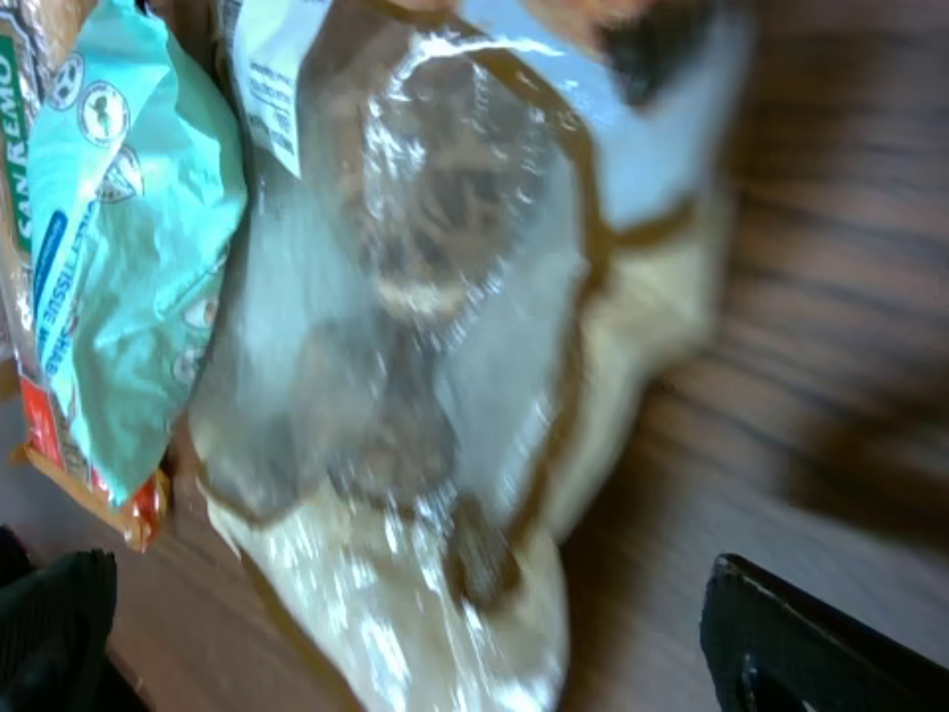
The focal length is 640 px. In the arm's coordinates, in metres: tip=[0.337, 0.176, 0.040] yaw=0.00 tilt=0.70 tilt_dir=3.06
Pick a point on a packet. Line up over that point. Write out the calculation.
Packet: pixel (430, 406)
Spot straight below the gripper: (484, 521)
Error right in the picture ≈ -0.014 m
Error up in the picture ≈ 0.016 m
Picture right, in the arm's axes = (cos(yaw), sin(yaw)) = (cos(0.00), sin(0.00)) = (1.000, 0.000)
Picture up, in the arm's axes = (-sin(yaw), cos(yaw)) = (0.000, 1.000)
Move = error right · picture right + error up · picture up = -0.014 · (1.000, 0.000) + 0.016 · (0.000, 1.000) = (-0.014, 0.016) m
New position = tip + move = (0.337, 0.176) + (-0.014, 0.016) = (0.323, 0.192) m
Distance to move = √((-0.014)² + 0.016²) = 0.021 m
Lined up before moving (within 0.02 m)? 0.021 ≥ 0.02, so no
